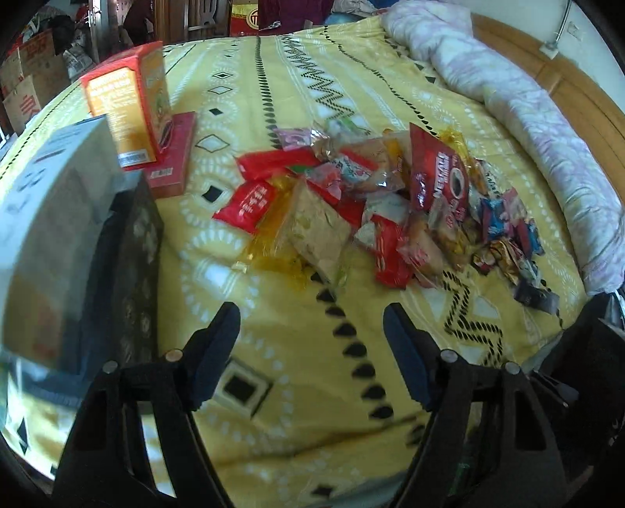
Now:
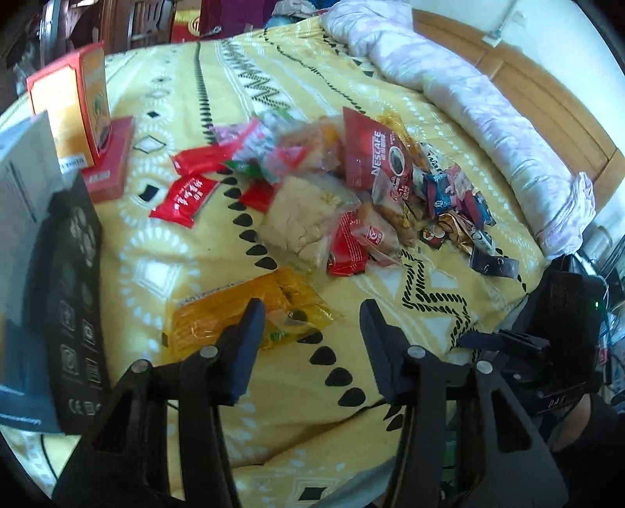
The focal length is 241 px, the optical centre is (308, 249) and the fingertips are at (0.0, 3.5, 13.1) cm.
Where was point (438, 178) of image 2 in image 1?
[494, 204]
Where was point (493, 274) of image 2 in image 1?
[533, 306]
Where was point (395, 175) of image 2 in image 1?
[454, 197]
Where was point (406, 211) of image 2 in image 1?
[460, 236]
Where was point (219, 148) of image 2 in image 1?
[284, 154]
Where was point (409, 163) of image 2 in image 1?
[468, 184]
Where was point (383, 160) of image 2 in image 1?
[445, 182]
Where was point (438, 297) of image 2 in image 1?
[478, 326]
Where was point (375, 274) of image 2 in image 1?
[423, 296]
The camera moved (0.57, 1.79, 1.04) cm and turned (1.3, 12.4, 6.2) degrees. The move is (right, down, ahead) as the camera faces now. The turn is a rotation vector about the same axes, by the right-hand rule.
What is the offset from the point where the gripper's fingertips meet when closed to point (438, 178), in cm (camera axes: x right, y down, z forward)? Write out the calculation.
Same point in image 1: (494, 204)
Lens distortion: too large to triangulate
Depth ≈ 26.1 cm
Right of the camera ≈ 16.2 cm
Down from the camera ≈ -8.8 cm
From the fingertips = (right, down, depth) − fingertips = (16.2, -8.8, 26.1) − (0.0, 3.5, 13.1) = (16.2, -12.3, 13.0) cm
Would closing now pinch that exact spot? no
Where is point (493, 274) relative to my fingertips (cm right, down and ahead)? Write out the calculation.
Same point in image 1: (533, 306)
Lens distortion: too large to triangulate
Depth ≈ 23.6 cm
Right of the camera ≈ 23.3 cm
Down from the camera ≈ 3.1 cm
From the fingertips = (right, down, depth) − fingertips = (23.3, 3.1, 23.6) − (0.0, 3.5, 13.1) = (23.3, -0.4, 10.5) cm
Would closing now pinch that exact spot? no
